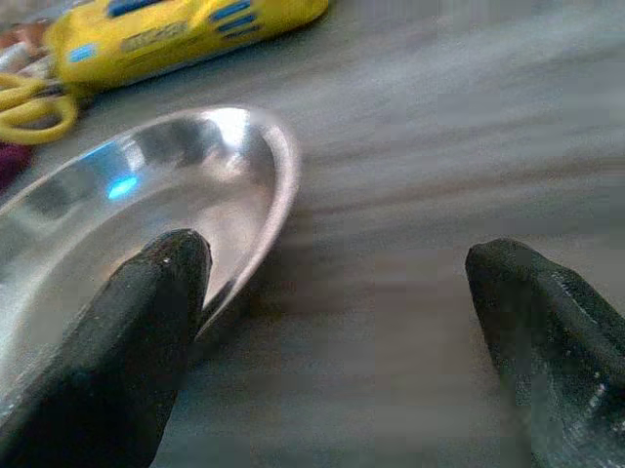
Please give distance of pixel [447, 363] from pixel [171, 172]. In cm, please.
14.4
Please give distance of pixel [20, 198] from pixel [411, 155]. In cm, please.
16.8
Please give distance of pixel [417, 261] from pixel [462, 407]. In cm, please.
4.0
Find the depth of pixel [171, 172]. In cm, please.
18.1
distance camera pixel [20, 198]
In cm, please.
17.3
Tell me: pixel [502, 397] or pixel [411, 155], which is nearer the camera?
pixel [502, 397]
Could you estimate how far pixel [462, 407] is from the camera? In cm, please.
8.1
